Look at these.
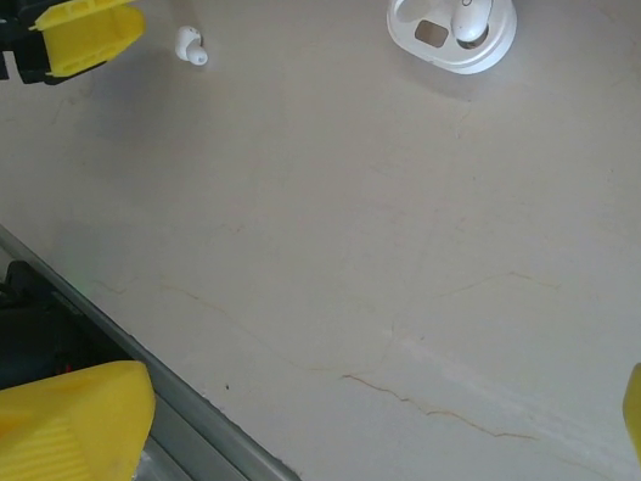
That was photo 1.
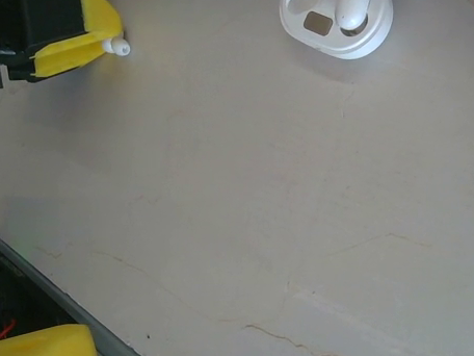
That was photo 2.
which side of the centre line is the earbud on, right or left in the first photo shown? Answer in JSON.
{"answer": "right"}
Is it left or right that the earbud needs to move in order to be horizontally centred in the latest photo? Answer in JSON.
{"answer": "left"}
